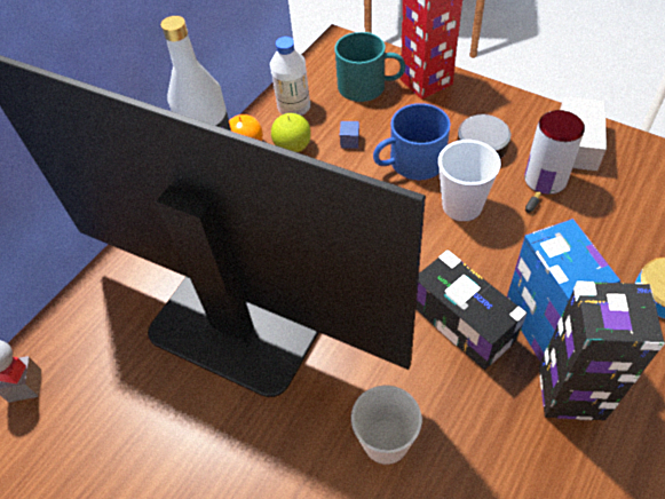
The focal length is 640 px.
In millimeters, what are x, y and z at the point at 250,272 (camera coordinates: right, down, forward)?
(-97, 28, 760)

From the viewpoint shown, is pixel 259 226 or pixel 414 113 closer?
pixel 259 226

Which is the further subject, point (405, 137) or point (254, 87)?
point (254, 87)

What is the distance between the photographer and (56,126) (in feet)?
2.305

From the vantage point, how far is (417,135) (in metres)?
1.077

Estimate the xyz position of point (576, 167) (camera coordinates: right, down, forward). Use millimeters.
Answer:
(393, -132, 1027)

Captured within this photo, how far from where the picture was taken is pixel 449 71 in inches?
44.57

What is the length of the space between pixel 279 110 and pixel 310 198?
603mm

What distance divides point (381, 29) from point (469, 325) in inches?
74.60

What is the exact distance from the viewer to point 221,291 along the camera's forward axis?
2.536 ft

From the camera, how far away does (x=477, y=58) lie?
2306 millimetres

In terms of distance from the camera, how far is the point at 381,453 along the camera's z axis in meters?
0.712

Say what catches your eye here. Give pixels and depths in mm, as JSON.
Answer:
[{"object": "block", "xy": [349, 134], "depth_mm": 1063}, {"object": "bottle", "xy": [290, 78], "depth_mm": 1070}, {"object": "box", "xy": [430, 31], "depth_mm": 1036}]

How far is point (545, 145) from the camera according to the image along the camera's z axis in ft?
3.038

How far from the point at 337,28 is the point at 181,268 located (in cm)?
67.4

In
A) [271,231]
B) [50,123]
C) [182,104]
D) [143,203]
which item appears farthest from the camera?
[182,104]

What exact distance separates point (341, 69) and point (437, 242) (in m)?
0.367

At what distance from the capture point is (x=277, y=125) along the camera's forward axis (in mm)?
1049
